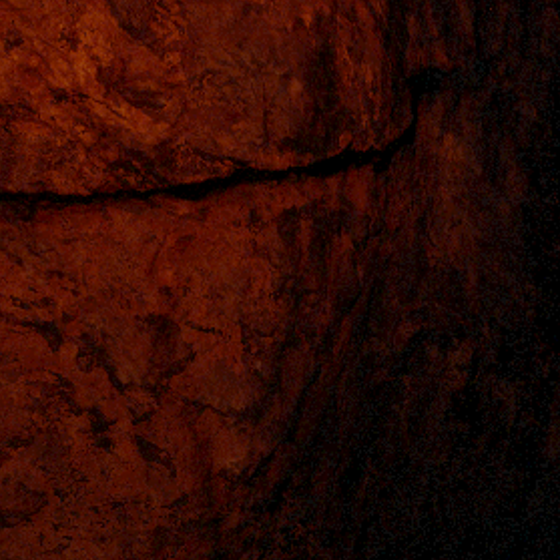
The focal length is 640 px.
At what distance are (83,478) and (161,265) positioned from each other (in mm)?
513

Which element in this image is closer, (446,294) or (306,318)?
(306,318)

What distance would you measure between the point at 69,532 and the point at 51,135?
0.87 metres

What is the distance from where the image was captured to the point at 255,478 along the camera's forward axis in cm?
157

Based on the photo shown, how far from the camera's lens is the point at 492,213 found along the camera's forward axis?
263cm

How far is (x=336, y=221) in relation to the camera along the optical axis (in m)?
1.85

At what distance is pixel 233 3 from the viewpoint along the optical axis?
5.76 ft

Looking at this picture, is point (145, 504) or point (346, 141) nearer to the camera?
point (145, 504)

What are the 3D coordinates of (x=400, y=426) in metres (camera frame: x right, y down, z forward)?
(0.42, 0.52, 2.23)

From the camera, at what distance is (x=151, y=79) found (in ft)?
5.30

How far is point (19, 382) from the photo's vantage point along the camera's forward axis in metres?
1.31

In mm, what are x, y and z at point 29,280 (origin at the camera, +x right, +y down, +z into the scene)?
(-539, 8, 1373)

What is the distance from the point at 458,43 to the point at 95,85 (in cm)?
157

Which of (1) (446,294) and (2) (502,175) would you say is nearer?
(1) (446,294)

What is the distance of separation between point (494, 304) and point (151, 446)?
1608 millimetres

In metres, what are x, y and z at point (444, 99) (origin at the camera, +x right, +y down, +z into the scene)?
(0.57, -0.60, 2.52)

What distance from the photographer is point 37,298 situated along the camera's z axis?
4.49 feet

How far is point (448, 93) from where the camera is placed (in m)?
2.56

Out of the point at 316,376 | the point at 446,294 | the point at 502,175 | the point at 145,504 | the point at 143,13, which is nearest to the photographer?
the point at 145,504

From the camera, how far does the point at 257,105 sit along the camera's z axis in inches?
67.7

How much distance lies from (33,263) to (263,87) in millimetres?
740

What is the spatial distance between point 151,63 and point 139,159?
0.24m

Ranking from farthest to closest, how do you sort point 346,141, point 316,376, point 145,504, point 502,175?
1. point 502,175
2. point 346,141
3. point 316,376
4. point 145,504
